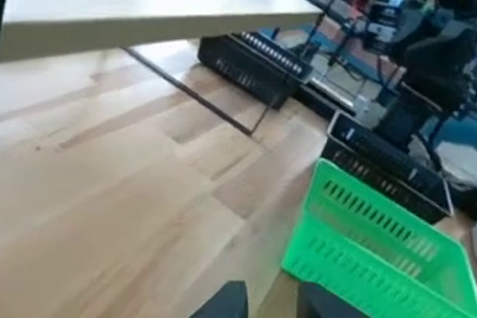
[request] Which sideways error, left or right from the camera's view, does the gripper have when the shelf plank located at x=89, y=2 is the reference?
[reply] Right.
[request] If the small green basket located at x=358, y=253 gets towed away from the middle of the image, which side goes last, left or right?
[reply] Left.
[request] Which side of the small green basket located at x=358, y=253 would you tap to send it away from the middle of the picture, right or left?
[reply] Left.
